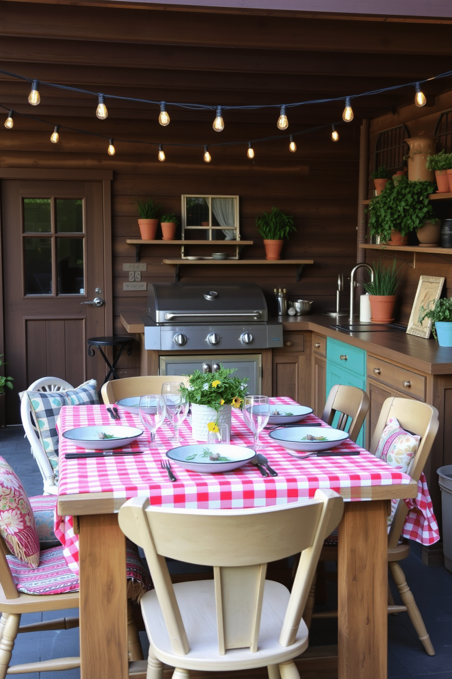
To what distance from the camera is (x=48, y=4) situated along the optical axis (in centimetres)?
301

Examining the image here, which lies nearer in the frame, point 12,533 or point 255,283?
point 12,533

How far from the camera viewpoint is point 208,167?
17.5 ft

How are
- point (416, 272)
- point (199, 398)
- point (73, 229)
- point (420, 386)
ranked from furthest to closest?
point (73, 229), point (416, 272), point (420, 386), point (199, 398)

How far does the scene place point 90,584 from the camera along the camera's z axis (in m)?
1.72

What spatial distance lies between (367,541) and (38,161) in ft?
13.7

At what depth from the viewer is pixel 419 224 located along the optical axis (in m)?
3.98

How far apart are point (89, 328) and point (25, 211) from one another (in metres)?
1.00

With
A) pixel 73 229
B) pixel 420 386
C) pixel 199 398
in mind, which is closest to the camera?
pixel 199 398

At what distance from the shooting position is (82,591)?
1713mm

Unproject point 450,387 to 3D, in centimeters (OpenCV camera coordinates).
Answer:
(98, 21, 303)

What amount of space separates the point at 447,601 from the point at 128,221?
3620mm

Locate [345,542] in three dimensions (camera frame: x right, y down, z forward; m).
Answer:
(0.31, 0.53, 1.83)

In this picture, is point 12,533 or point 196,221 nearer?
point 12,533

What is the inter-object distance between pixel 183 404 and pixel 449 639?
126cm

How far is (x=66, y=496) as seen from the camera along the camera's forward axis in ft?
5.50

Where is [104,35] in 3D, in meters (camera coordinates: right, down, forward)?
(-0.54, -1.35, 3.08)

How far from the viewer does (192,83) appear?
4.08 metres

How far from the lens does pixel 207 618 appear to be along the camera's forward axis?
169 cm

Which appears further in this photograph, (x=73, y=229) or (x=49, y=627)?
(x=73, y=229)

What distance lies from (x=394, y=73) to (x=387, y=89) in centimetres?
99

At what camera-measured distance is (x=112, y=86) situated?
4207 millimetres

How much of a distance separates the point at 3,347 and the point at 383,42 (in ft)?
11.4
